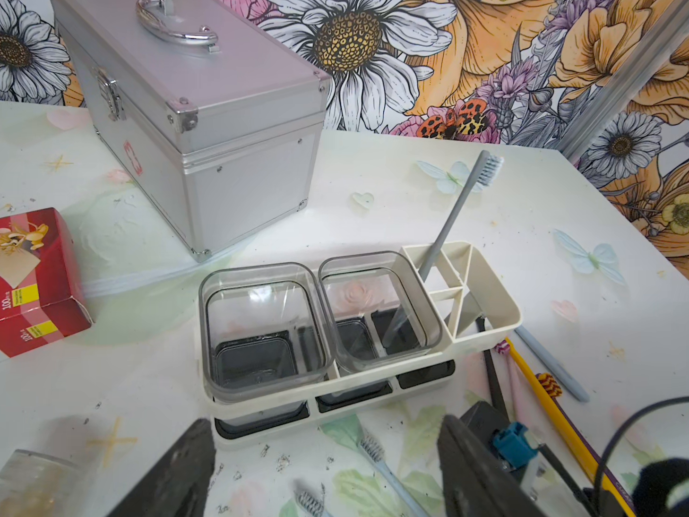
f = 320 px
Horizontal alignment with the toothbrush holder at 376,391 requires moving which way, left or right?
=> Right
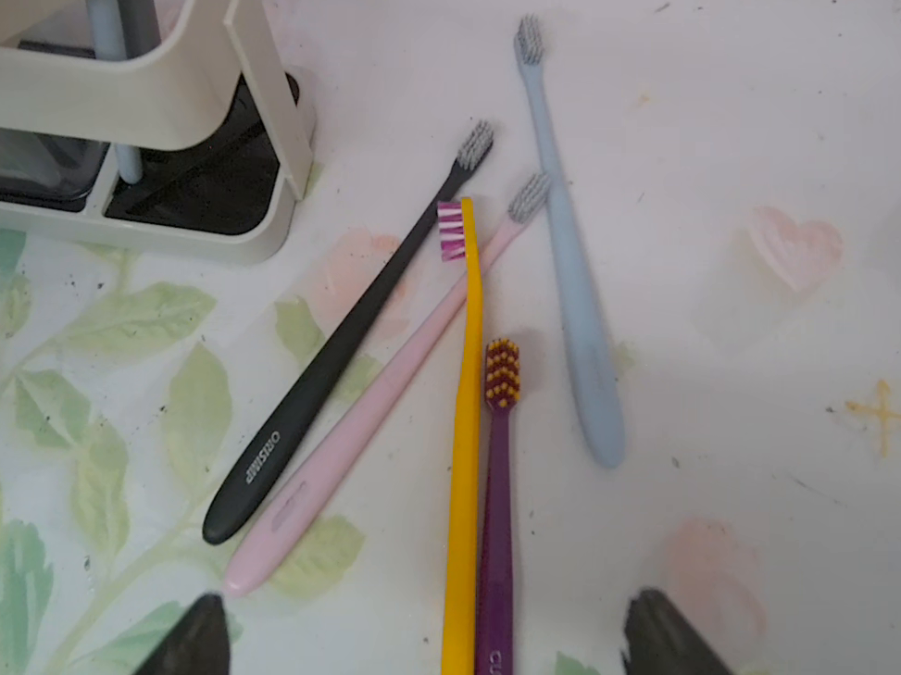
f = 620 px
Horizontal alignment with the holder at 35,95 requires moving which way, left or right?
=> Left
